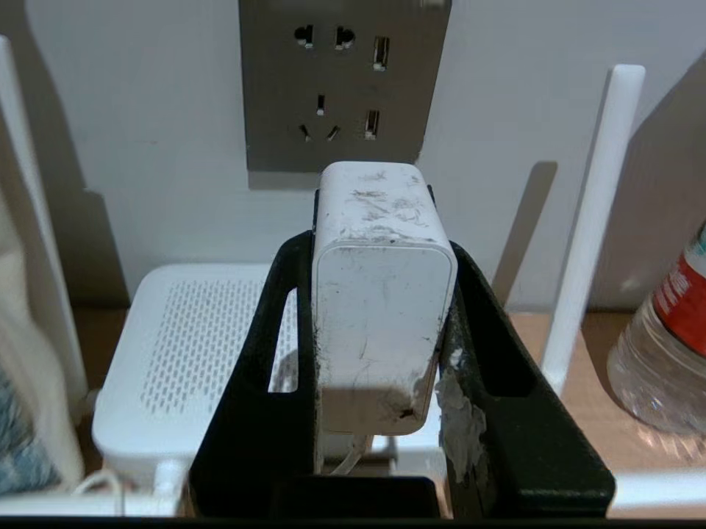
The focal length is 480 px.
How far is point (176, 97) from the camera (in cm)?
21.7
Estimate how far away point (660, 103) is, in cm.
22.9
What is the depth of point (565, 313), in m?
0.208
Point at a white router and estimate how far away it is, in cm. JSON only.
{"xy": [189, 345], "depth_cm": 24.3}
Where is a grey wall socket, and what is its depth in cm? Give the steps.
Location: (343, 88)
Endpoints: (242, 94), (433, 94)
Span in pixels = 433 − 242 = 191 px
True span ≈ 8.5 cm
Distance = focal length × true span ÷ span in pixels = 480 × 8.5 ÷ 191 = 21.4 cm
